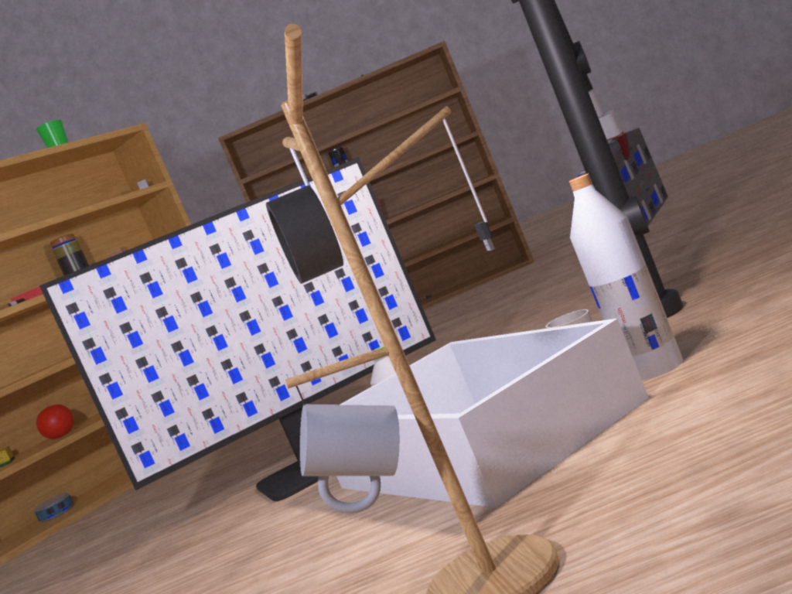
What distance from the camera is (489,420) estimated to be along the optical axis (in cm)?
109.2

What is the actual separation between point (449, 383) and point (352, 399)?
0.19 metres

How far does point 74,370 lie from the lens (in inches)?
89.76

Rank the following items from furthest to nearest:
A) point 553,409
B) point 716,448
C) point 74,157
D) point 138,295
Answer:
point 74,157, point 138,295, point 553,409, point 716,448

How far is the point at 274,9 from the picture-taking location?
467.7 cm

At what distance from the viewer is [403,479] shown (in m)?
1.24

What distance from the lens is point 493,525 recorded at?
1.03 meters

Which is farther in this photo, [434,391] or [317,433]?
[434,391]

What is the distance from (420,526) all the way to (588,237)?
0.48 metres

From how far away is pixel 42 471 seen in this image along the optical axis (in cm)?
217.6

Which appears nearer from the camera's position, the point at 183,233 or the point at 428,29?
the point at 183,233

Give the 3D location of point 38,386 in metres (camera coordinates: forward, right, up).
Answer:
(2.210, -0.884, -0.221)

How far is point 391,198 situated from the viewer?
316.0cm

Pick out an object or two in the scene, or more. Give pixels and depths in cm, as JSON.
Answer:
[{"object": "USB stick", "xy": [484, 234], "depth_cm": 88.4}, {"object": "bottle", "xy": [621, 279], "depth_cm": 129.5}]

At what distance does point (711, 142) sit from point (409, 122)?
2.27 m

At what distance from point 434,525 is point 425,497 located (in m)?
0.11

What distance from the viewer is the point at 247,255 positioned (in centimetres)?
156.8

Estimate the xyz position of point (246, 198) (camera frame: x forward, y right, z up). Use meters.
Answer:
(2.998, -0.501, 0.330)
